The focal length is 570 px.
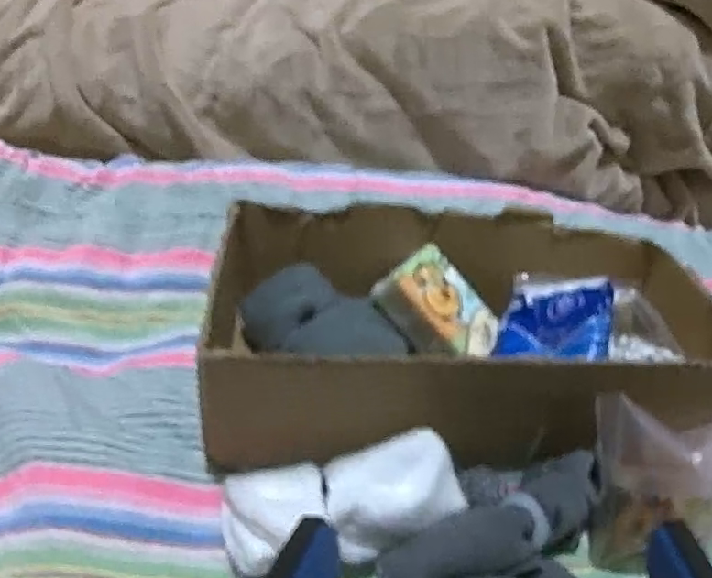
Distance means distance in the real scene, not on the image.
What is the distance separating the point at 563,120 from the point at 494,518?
0.357m

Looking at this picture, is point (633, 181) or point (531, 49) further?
point (633, 181)

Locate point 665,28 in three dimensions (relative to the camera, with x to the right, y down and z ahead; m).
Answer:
(0.268, -0.261, 0.433)

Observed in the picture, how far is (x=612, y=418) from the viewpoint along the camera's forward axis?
8.29 inches

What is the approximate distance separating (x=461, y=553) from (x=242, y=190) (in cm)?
29.9

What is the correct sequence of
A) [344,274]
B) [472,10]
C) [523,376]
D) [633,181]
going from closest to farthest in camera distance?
[523,376]
[344,274]
[472,10]
[633,181]

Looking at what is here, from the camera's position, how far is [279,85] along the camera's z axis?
1.462 ft

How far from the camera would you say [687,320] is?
0.281m

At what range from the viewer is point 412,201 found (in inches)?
16.53

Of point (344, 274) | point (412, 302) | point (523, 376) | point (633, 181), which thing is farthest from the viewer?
point (633, 181)

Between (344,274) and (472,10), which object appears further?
(472,10)

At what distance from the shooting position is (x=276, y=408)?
21.1 cm

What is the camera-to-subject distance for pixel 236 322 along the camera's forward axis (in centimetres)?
29.2

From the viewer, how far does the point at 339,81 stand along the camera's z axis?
44.5 cm

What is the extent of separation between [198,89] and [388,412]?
1.173 feet

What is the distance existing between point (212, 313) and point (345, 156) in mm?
269

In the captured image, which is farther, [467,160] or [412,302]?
[467,160]

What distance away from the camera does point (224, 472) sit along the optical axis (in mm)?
234

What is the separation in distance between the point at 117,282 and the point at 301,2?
0.321 meters

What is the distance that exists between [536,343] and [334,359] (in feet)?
0.402

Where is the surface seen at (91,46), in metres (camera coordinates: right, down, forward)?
(-0.254, -0.230, 0.447)

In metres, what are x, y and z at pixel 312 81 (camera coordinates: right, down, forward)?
(-0.043, -0.172, 0.445)

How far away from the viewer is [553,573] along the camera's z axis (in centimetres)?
19.4
